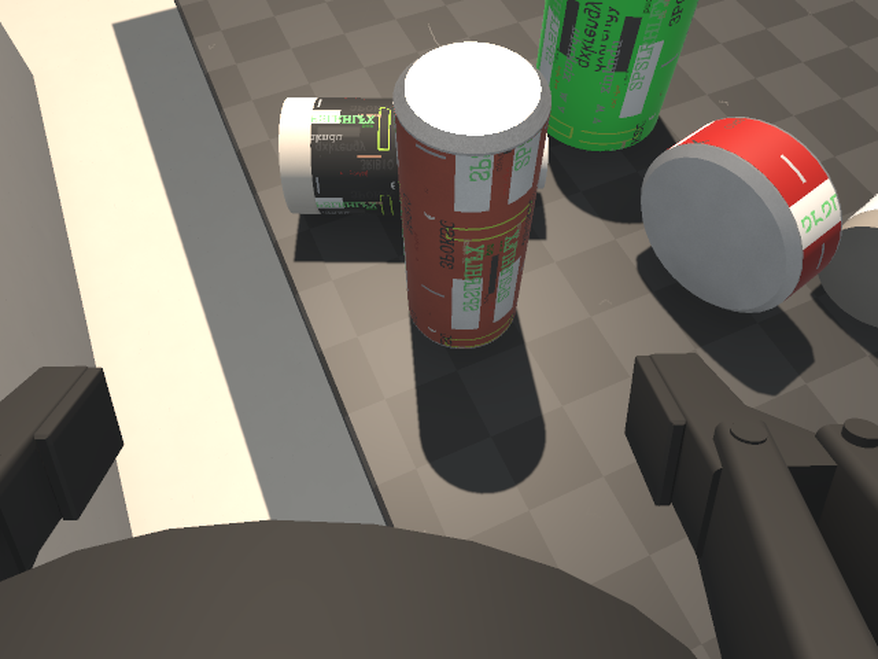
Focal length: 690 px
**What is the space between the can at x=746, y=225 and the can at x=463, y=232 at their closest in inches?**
Approximately 2.7 in.

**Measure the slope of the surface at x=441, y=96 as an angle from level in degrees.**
Approximately 0°.

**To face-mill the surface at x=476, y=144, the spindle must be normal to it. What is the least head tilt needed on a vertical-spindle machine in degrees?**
Approximately 45°.

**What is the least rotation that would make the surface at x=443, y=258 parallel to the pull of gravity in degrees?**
Approximately 0°.

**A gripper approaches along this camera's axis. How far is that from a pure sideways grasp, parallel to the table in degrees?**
Approximately 59°.

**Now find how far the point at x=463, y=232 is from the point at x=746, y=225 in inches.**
Approximately 4.9 in.

